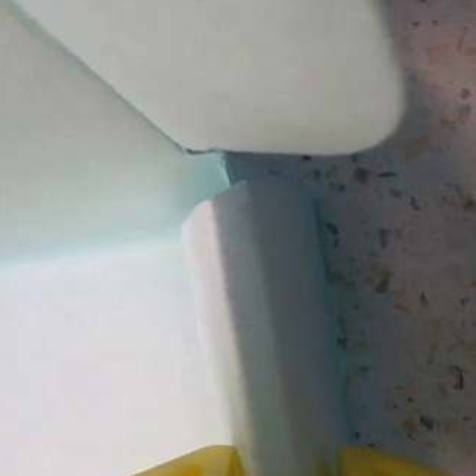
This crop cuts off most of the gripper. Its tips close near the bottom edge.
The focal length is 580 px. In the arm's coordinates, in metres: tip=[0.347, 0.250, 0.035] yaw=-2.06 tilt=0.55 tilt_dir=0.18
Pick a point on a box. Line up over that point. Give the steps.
Box: pixel (59, 303)
Going straight down, the gripper lands at: (286, 475)
Offset right in the picture: about -0.065 m
Offset up in the picture: about 0.024 m
Picture right, in the arm's axes = (cos(yaw), sin(yaw)) = (cos(-2.06), sin(-2.06)) = (-0.470, -0.883)
Picture up, in the arm's axes = (-sin(yaw), cos(yaw)) = (0.883, -0.470)
Move = offset right * picture right + offset up * picture up = -0.065 * (-0.470, -0.883) + 0.024 * (0.883, -0.470) = (0.052, 0.046) m
New position = tip + move = (0.347, 0.250) + (0.052, 0.046) = (0.399, 0.296) m
Distance to move = sqrt(0.052^2 + 0.046^2) = 0.069 m
Lined up before the move (within 0.02 m)? 0.069 >= 0.02, so no
